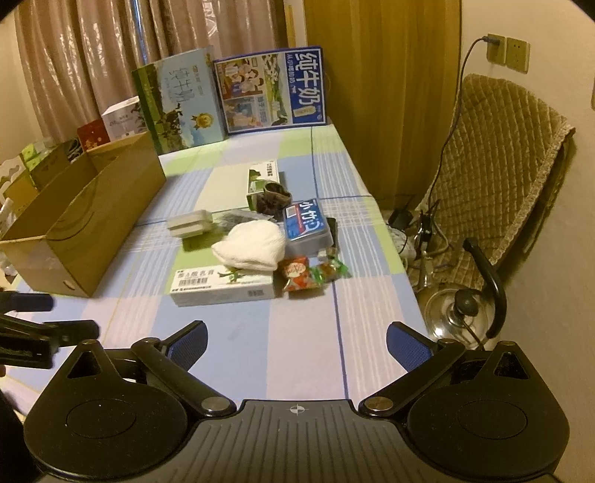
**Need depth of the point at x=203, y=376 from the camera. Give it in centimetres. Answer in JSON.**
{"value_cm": 25.6}

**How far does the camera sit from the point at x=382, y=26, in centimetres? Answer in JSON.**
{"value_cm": 57.0}

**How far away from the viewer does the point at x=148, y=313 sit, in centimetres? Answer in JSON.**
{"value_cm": 32.0}

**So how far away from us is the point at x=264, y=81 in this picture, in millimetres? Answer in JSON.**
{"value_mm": 612}

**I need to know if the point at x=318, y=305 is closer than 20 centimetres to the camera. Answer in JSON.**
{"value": false}

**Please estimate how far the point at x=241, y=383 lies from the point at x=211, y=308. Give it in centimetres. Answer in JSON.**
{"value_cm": 10.6}

